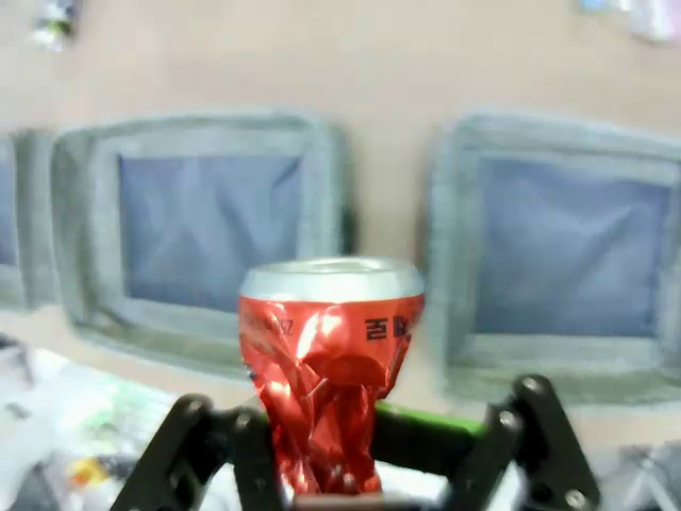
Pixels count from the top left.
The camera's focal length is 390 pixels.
> What distance is there between the crushed red can at 325,362 and the point at 284,407? Tell me briefly.
They're about 1.8 cm apart.
> Which is at less depth: the point at 552,251 or the crushed red can at 325,362? Tell me briefly.
Closer: the crushed red can at 325,362
> Can you tell me whether the point at 519,355 or the point at 15,423 is closer to the camera? Tell me briefly.
The closer one is the point at 519,355.
> For this image, is the point at 276,61 less than 70 cm away from the camera?
Yes
> Looking at this photo, what's the depth of the point at 298,91? Tell me briefly.
The depth is 32.6 cm.
> What's the range from the camera to the point at 284,407? Tell me briefly.
10.5 cm from the camera.
